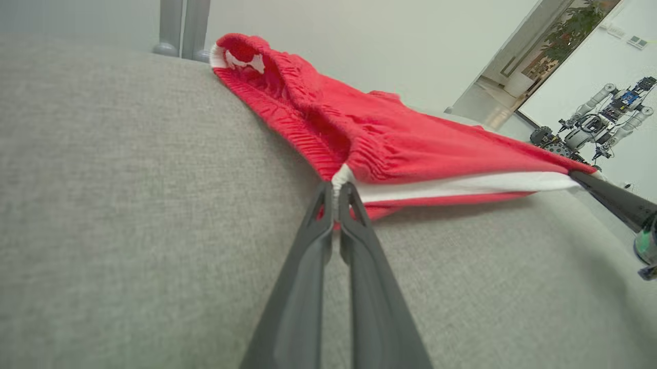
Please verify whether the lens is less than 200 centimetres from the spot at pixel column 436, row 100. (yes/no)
Yes
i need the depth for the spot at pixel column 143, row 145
11.5 centimetres
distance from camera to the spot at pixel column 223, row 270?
9.2 centimetres
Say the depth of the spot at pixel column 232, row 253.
9.8 centimetres
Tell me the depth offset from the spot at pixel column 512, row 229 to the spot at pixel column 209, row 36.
26.0 centimetres
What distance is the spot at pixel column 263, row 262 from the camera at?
10.0 centimetres
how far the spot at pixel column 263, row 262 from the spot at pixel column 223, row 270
1.5 centimetres
